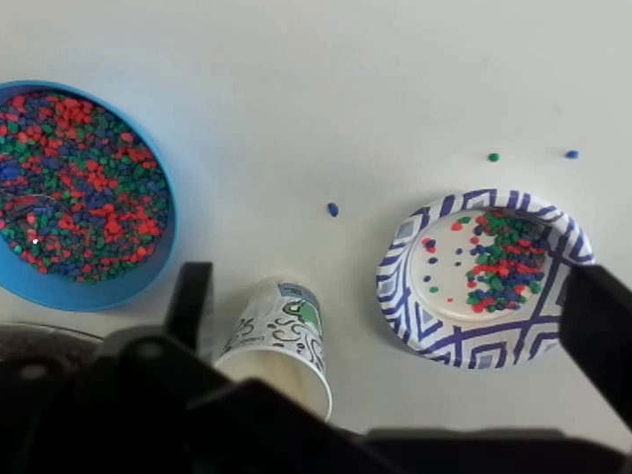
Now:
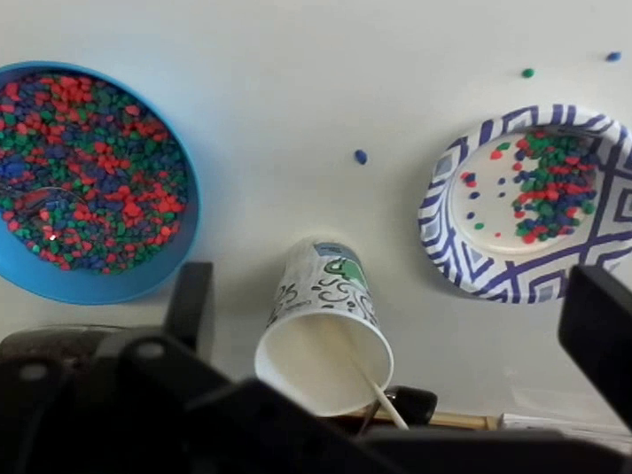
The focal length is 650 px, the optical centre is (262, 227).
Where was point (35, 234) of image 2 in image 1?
[19, 235]
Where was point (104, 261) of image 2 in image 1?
[79, 270]
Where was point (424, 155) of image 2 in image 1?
[390, 217]
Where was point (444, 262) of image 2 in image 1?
[395, 319]
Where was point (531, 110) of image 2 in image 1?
[490, 192]
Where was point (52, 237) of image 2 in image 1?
[35, 241]
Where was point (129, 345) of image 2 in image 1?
on the gripper
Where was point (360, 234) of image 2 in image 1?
[322, 280]
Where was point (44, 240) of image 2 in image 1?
[27, 242]
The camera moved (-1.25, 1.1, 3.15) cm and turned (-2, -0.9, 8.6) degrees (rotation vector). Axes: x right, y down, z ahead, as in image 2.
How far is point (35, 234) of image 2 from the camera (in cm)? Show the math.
Same point in image 1: (19, 235)
Lens distortion: small
With the camera's turn undone = (19, 235) rotated by (2, 0.9, -8.6) degrees = (33, 248)
Parallax in y = 248 - 234 = 14 px
Pixels from centre = 248 - 227 = 21 px
Depth = (focal length * move down - pixels from centre * move ahead) / parallax = (650 * 1.1 - 21 * 3.15) / 14 = (715 - 66.15) / 14 = 648.85 / 14 = 46.3 cm
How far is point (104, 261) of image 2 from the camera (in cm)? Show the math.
Same point in image 1: (79, 270)
Lens distortion: small
With the camera's turn undone = (79, 270) rotated by (2, 0.9, -8.6) degrees = (97, 273)
Parallax in y = 273 - 261 = 12 px
Pixels from centre = 273 - 227 = 46 px
Depth = (focal length * move down - pixels from centre * move ahead) / parallax = (650 * 1.1 - 46 * 3.15) / 12 = (715 - 144.9) / 12 = 570.1 / 12 = 47.5 cm
